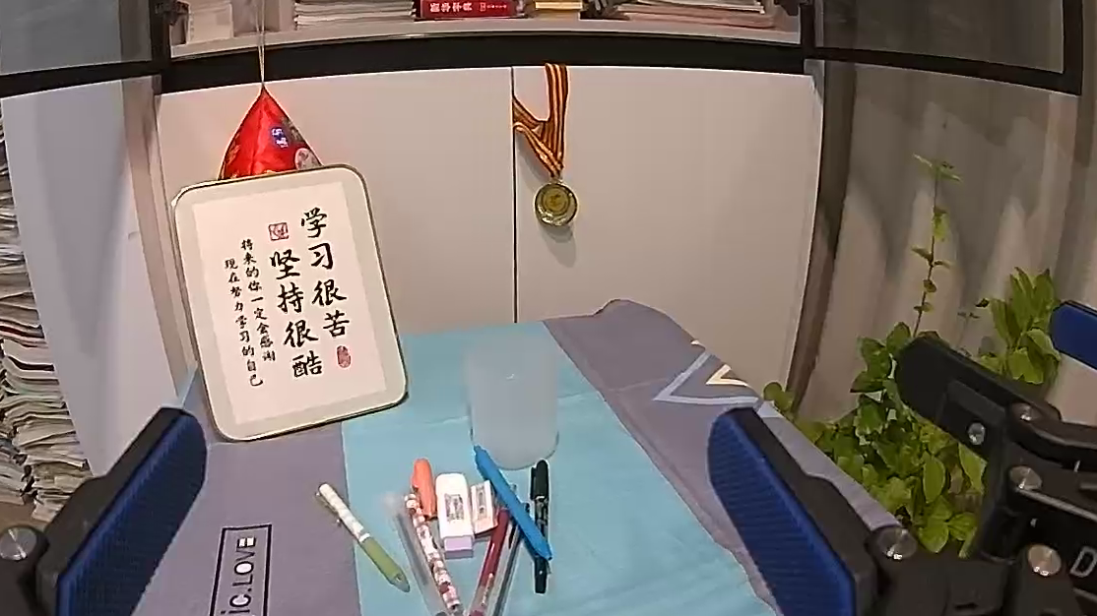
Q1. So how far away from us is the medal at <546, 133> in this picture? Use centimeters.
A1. 84.1 centimeters

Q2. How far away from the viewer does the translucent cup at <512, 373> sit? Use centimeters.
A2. 45.2 centimeters

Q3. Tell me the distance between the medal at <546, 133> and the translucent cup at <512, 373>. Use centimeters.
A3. 47.1 centimeters

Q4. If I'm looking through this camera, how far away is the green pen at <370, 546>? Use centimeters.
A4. 38.7 centimeters

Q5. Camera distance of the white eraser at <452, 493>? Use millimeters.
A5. 426 millimeters

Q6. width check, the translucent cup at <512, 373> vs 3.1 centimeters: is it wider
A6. yes

